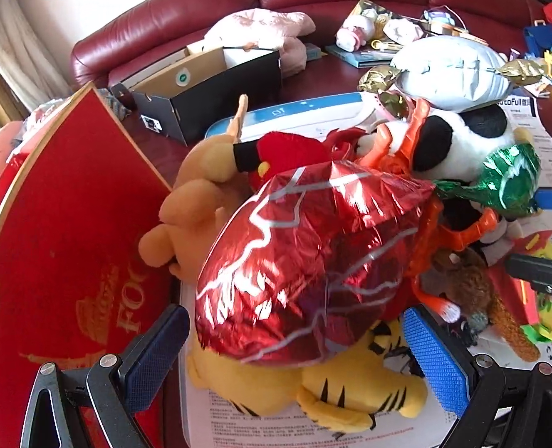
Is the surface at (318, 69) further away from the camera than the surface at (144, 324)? Yes
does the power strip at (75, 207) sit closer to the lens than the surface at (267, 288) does Can't see any power strip
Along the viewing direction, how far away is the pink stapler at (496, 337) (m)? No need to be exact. Pink stapler not found
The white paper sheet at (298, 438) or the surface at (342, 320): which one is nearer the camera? surface at (342, 320)
